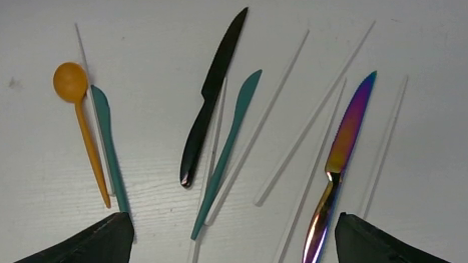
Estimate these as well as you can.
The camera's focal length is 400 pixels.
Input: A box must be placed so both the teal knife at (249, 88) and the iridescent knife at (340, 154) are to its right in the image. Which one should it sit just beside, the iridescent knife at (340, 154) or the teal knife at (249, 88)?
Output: the teal knife
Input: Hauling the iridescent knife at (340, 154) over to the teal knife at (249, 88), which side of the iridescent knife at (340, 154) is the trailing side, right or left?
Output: right
